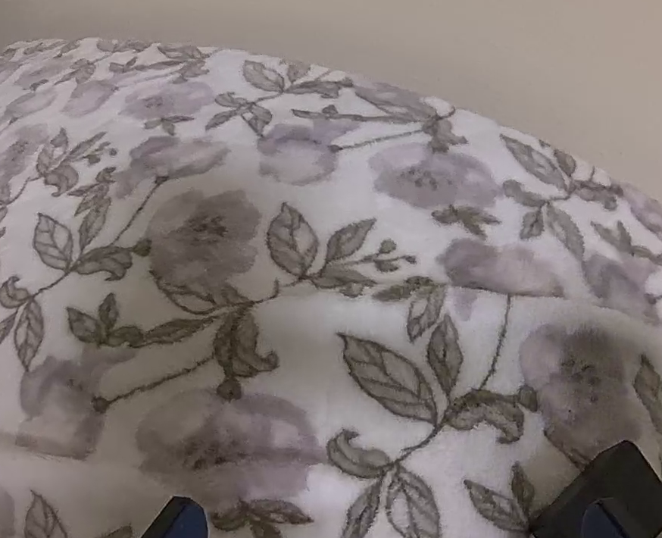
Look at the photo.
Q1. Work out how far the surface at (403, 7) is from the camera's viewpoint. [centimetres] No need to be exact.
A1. 31 cm

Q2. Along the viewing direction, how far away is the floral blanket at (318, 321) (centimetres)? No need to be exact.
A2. 21 cm

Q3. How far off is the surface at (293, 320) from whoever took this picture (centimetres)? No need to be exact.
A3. 21 cm

